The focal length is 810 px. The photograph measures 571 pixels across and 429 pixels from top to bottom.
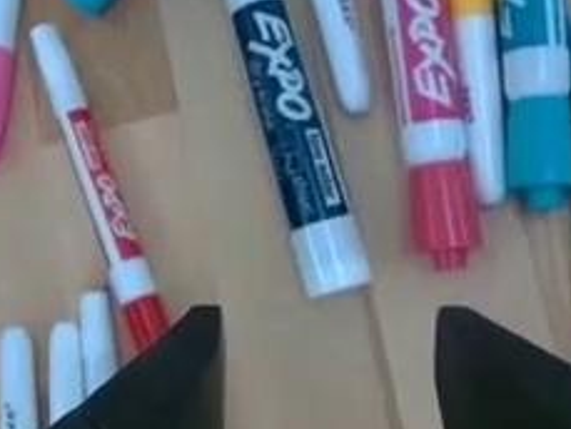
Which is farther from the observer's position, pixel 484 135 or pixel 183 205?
pixel 183 205

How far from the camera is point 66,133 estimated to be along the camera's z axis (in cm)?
24.0

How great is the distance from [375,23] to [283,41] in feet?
0.098

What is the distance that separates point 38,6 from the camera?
0.830 ft

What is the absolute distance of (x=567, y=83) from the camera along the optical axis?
0.684ft

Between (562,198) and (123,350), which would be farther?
(123,350)

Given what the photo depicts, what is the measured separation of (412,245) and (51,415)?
118 mm

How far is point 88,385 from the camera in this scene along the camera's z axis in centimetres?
23.2

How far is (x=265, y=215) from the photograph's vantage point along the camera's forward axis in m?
0.234

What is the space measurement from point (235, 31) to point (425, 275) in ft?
0.285

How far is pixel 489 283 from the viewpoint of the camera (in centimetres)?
22.2

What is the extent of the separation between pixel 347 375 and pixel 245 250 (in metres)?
0.045

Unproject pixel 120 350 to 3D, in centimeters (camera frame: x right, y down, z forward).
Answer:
(-4.9, 4.0, 23.7)

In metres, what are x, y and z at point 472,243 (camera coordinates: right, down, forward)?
(0.048, 0.007, 0.210)

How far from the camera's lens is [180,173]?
24.0 centimetres

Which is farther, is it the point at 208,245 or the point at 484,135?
the point at 208,245

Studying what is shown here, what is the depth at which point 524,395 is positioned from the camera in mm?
79

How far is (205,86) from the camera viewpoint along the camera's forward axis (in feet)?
0.791

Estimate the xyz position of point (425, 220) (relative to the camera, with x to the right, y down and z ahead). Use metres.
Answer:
(0.036, 0.002, 0.211)

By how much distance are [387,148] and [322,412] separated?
0.076 metres

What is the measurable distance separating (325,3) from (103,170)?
0.081 metres
